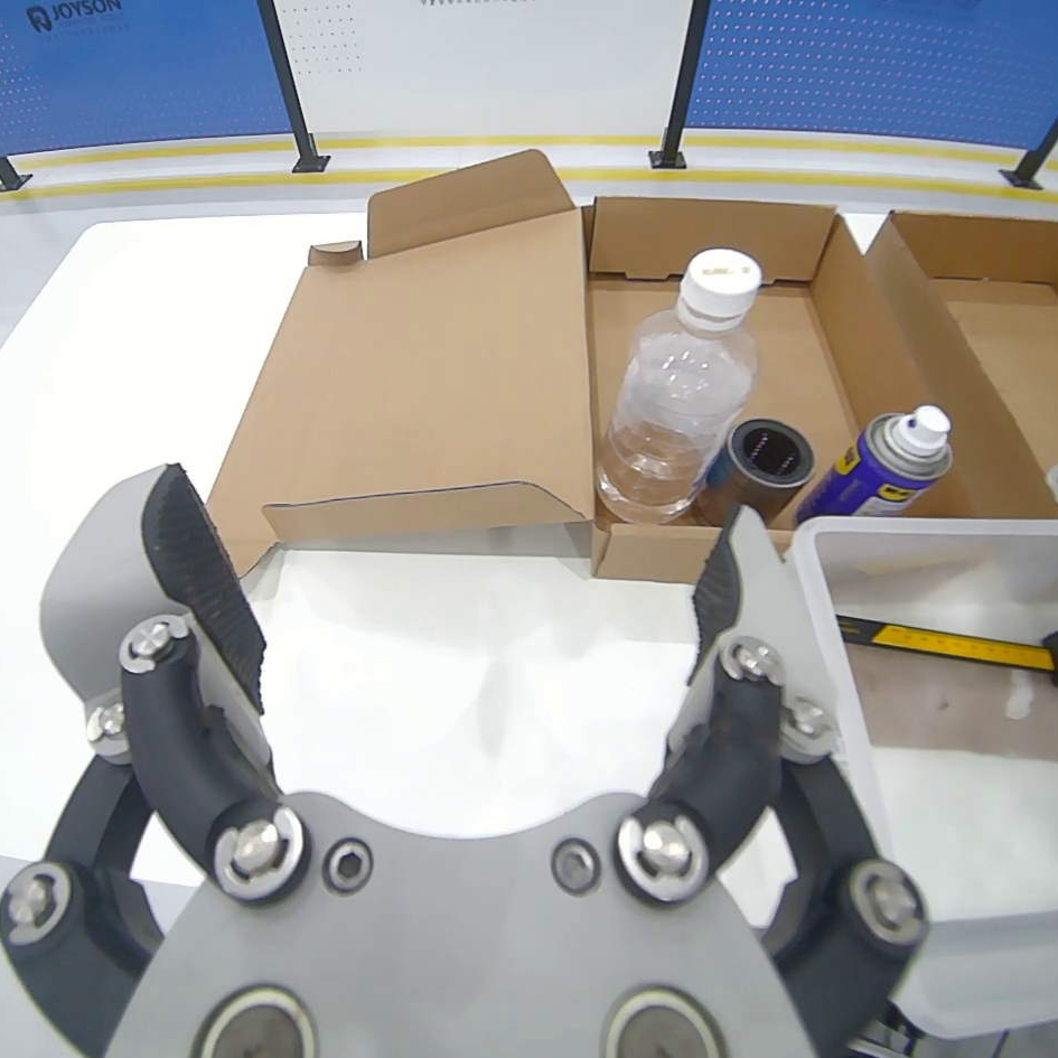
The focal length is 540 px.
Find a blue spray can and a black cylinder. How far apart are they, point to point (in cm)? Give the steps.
Blue spray can: pixel (881, 468), depth ≈ 27.8 cm
Black cylinder: pixel (766, 464), depth ≈ 32.4 cm
Difference across the image ≈ 4.0 cm
Depth difference = 32.4 − 27.8 = 4.6 cm
Total distance = √(difference across the image² + depth difference²) = √(4.0² + 4.6²) = 6.1 cm
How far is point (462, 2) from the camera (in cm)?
174.8
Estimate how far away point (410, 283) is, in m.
0.47
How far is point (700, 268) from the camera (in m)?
0.23
